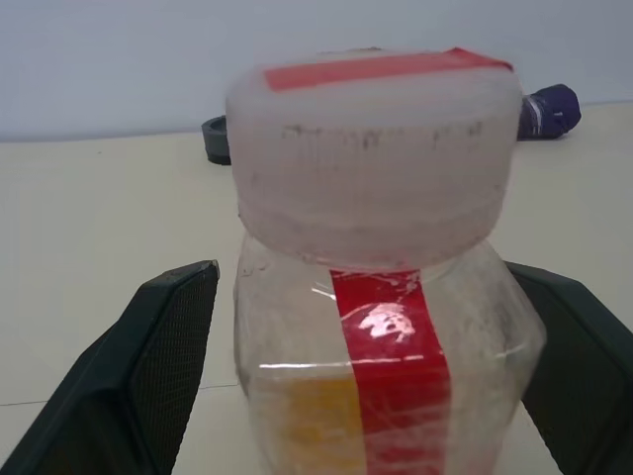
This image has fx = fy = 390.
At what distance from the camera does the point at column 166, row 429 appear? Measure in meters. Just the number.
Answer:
0.067
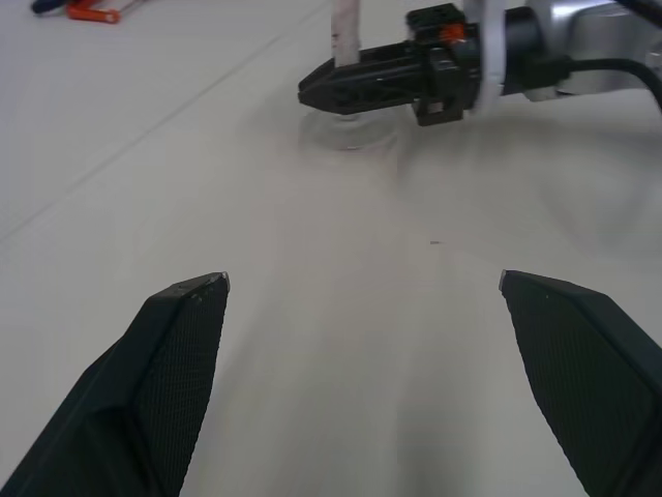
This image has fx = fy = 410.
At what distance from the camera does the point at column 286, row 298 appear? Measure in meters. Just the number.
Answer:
0.199
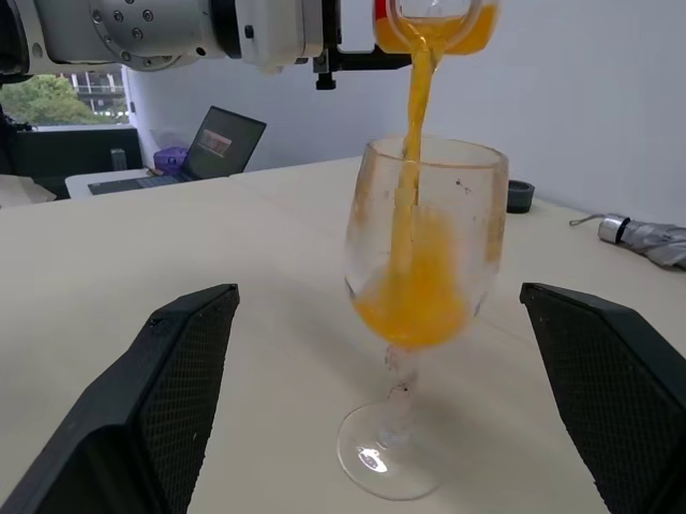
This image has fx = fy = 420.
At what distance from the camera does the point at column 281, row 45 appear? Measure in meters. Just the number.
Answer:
0.219
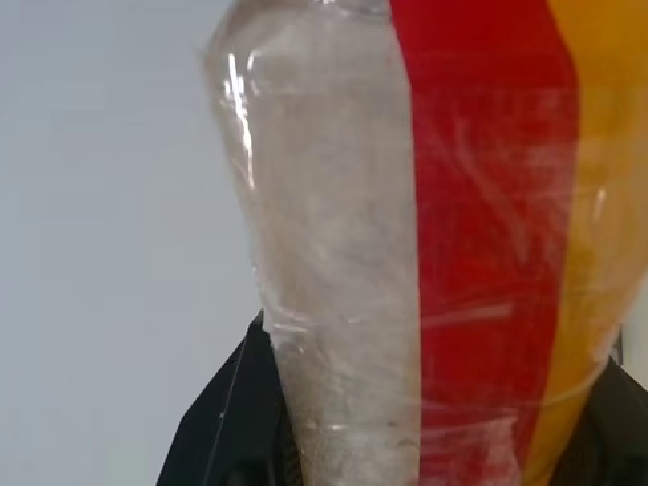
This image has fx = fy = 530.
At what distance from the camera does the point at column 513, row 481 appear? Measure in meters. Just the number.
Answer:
0.066
